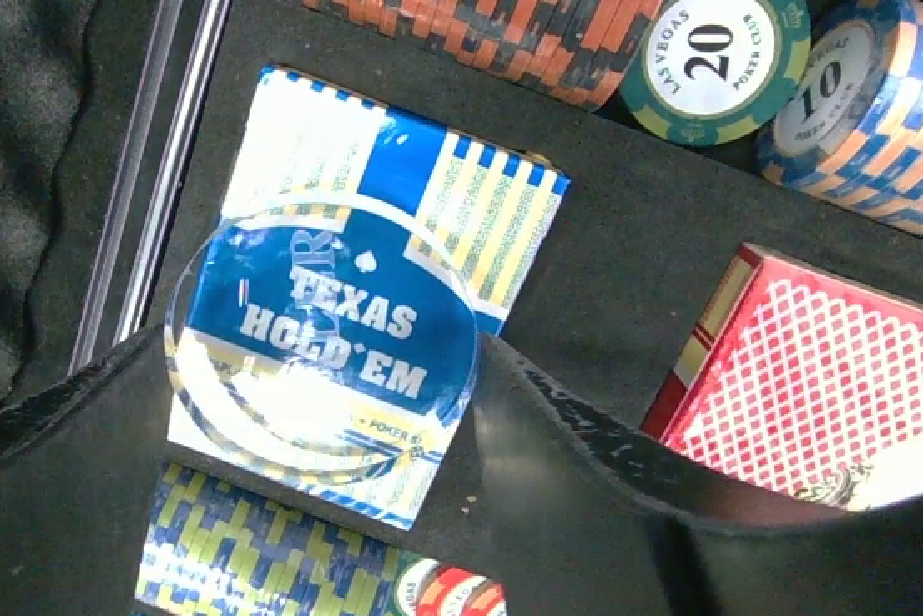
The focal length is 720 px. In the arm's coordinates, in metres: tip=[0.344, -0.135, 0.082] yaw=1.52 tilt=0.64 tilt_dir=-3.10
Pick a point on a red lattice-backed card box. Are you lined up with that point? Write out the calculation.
Red lattice-backed card box: pixel (842, 394)
Going straight down, the gripper lands at: (329, 337)
Error right in the picture ≈ 0.109 m
Error up in the picture ≈ -0.008 m
Picture right, in the arm's axes = (cos(yaw), sin(yaw)) = (cos(1.52), sin(1.52)) = (0.051, 0.999)
Picture up, in the arm's axes = (-sin(yaw), cos(yaw)) = (-0.999, 0.051)
Move = error right × picture right + error up × picture up = 0.109 × (0.051, 0.999) + (-0.008) × (-0.999, 0.051) = (0.014, 0.108) m
Target = tip + move = (0.344, -0.135) + (0.014, 0.108) = (0.358, -0.027) m
Distance to move = √(0.014² + 0.108²) = 0.109 m
Lined up (within 0.02 m)? 0.109 ≥ 0.02, so no
